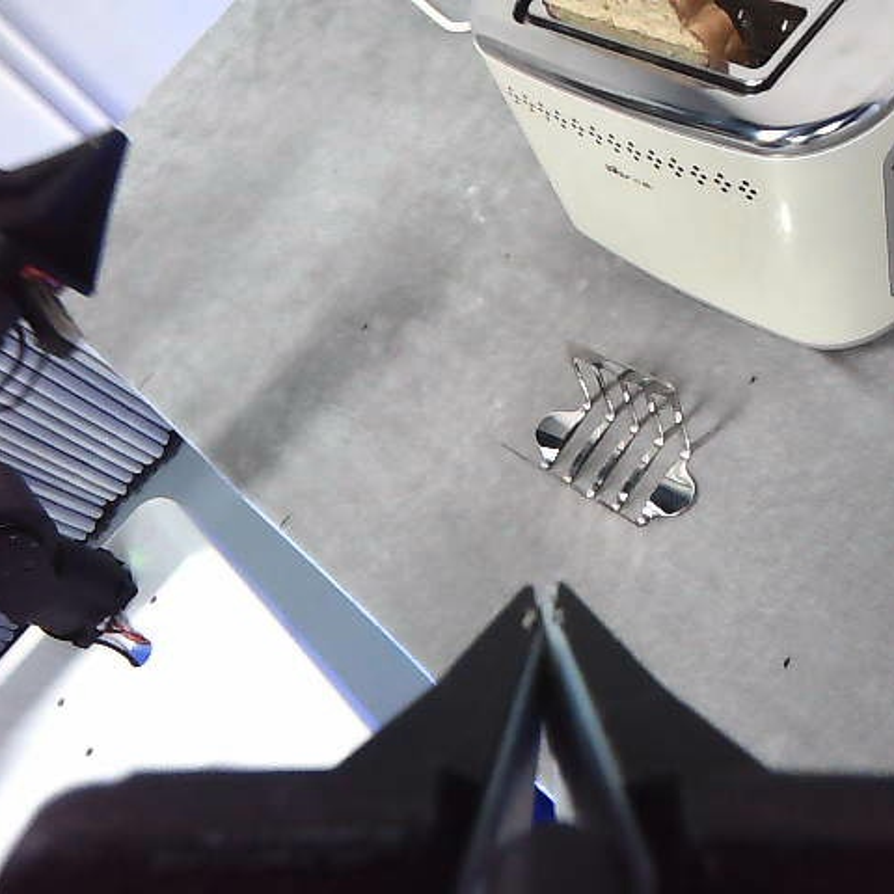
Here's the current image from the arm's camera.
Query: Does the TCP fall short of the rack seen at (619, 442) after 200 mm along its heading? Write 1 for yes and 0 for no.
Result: 1
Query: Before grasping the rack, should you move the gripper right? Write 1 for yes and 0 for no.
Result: 1
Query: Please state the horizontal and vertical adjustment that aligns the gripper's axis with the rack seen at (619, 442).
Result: 44 mm right, then 109 mm down
